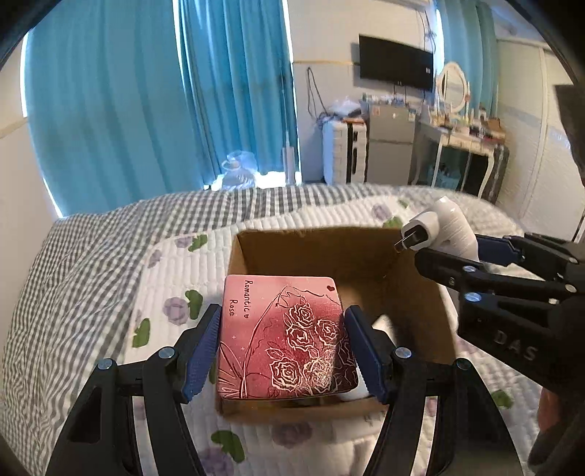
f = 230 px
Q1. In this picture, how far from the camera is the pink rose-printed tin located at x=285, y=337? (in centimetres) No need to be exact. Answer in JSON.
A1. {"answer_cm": 10}

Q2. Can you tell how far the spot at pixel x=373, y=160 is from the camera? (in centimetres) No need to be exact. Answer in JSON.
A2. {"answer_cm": 154}

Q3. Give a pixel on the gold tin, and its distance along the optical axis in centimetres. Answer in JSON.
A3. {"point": null, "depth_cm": null}

